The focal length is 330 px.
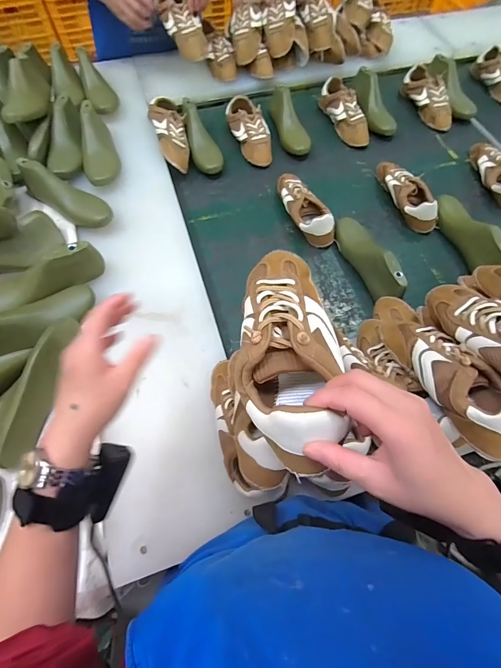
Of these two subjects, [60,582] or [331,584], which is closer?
[331,584]

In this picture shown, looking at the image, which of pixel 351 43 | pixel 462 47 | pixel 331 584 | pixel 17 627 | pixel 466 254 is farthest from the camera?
pixel 462 47

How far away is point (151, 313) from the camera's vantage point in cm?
63.3

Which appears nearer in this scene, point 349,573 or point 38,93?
point 349,573

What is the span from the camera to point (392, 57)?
3.507 ft

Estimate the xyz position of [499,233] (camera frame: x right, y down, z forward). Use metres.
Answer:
(0.510, -0.205, 0.671)

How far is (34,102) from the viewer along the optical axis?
2.471 feet

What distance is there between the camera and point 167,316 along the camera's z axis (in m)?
0.629

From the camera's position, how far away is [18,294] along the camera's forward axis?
60.2cm

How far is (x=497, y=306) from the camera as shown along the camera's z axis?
0.426 m

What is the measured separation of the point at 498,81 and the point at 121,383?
1390mm

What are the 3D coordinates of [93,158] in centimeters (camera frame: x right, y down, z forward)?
(-36.4, -40.6, 75.7)

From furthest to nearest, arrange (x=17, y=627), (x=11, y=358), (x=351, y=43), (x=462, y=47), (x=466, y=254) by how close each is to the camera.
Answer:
(x=462, y=47) → (x=351, y=43) → (x=466, y=254) → (x=11, y=358) → (x=17, y=627)

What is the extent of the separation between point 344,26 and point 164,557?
1399mm

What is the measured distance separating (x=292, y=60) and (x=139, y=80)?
460 mm

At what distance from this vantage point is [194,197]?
82.4 centimetres

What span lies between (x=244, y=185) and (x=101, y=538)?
2.623 ft

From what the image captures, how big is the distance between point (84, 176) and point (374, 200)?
0.711 metres

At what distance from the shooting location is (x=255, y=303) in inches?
12.52

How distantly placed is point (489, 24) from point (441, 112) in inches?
15.85

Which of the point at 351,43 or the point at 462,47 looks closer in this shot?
the point at 351,43

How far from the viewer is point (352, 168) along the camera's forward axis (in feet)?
2.876

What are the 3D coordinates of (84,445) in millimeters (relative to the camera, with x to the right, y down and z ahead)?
(-141, 95, 278)
